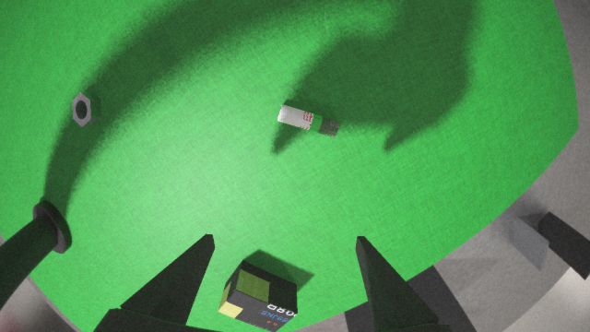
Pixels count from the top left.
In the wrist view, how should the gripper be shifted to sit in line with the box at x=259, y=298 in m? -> 0.030 to the left, 0.102 down
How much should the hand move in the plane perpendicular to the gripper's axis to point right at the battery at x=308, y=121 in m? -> 0.016 to the right, 0.067 up
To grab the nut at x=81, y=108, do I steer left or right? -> left
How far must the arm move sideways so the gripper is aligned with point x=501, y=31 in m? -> 0.239 to the right
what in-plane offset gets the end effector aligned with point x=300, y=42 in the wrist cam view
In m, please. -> 0.010 to the right, 0.133 up
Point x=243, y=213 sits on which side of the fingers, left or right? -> left
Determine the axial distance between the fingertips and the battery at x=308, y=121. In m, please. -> 0.069
